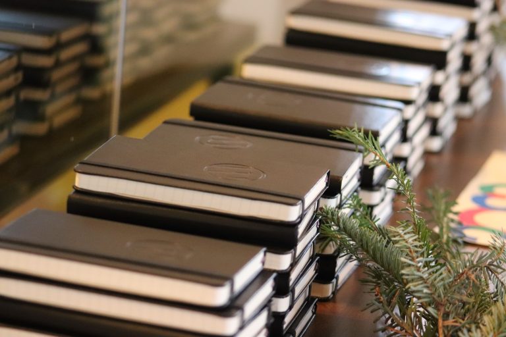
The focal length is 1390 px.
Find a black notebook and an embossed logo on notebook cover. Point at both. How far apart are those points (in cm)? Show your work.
Black notebook: pixel (203, 178), depth ≈ 110.3 cm
Embossed logo on notebook cover: pixel (161, 249), depth ≈ 102.0 cm
Difference in the image plane ≈ 5.9 cm
Depth difference = 110.3 - 102.0 = 8.3 cm
Straight-line distance = sqrt(difference in the image plane^2 + depth difference^2) = sqrt(5.9^2 + 8.3^2) = 10.2 cm
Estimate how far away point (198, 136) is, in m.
1.23
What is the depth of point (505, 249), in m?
1.09
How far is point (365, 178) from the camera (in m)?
1.30
